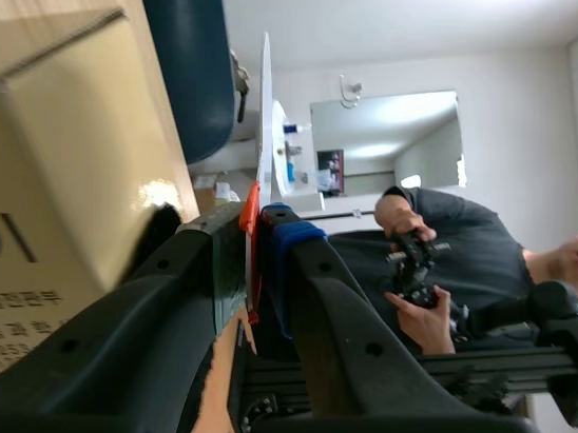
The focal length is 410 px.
What is the distance between the camera and the box at (37, 159)?
A. 0.1 ft B. 0.4 ft C. 0.2 ft
Answer: B
How much distance separates the camera from pixel (402, 121)?
A. 4.2 ft B. 5.9 ft C. 8.4 ft D. 12.0 ft
Answer: C
Depth check: which is nearer the camera, pixel (395, 146) or pixel (492, 120)?
A. pixel (492, 120) B. pixel (395, 146)
Answer: A
